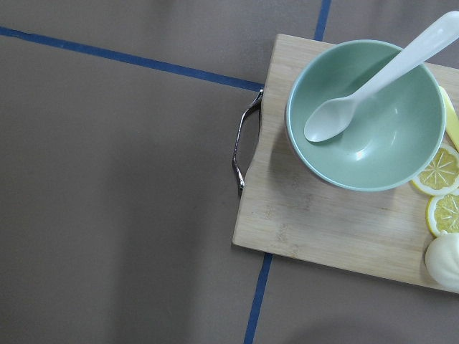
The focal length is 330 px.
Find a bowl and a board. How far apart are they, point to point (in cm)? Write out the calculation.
Bowl: pixel (373, 136), depth ≈ 33.9 cm
Board: pixel (315, 214), depth ≈ 36.0 cm
Offset in the image plane ≈ 9.8 cm
Depth offset = 36.0 − 33.9 = 2.1 cm
Total distance = √(offset in the image plane² + depth offset²) = √(9.8² + 2.1²) = 10.0 cm
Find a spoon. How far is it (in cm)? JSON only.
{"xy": [337, 118], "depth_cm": 32.7}
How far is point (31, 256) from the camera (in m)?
0.374
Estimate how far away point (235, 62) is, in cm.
37.9
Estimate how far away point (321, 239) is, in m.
0.360
